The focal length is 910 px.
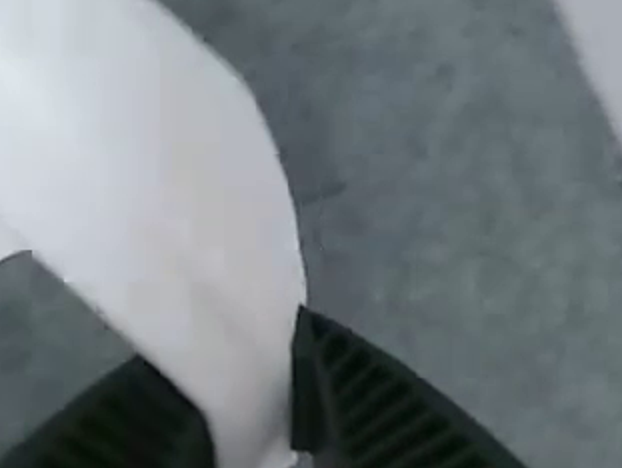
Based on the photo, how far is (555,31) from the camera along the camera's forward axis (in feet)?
1.496

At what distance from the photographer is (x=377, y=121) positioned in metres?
0.383

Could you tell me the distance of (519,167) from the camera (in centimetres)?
46.1

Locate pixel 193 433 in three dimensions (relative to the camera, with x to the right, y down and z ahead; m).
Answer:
(-0.013, 0.022, 0.106)

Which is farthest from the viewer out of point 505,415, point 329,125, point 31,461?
point 505,415

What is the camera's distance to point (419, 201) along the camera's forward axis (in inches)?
16.23

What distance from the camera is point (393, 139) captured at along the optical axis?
1.286ft

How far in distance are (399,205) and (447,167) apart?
0.118 ft

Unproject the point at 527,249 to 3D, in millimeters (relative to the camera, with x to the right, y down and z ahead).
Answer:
(112, 8, 473)

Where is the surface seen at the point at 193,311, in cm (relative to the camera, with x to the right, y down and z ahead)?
(-1.6, 1.0, 12.1)

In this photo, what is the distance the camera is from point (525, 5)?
437mm

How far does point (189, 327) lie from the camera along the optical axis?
120mm

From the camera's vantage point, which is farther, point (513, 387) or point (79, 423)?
point (513, 387)

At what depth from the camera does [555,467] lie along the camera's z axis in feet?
1.738

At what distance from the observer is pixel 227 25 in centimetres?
32.0

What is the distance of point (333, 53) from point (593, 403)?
291 mm

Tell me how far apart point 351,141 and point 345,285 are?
6.2 cm

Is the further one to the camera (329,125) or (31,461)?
(329,125)

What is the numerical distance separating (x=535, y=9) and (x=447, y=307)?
6.05 inches

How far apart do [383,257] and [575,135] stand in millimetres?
150

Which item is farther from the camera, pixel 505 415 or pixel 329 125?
pixel 505 415

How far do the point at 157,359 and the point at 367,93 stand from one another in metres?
0.272

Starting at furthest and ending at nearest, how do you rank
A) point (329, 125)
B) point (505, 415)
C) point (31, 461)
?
1. point (505, 415)
2. point (329, 125)
3. point (31, 461)
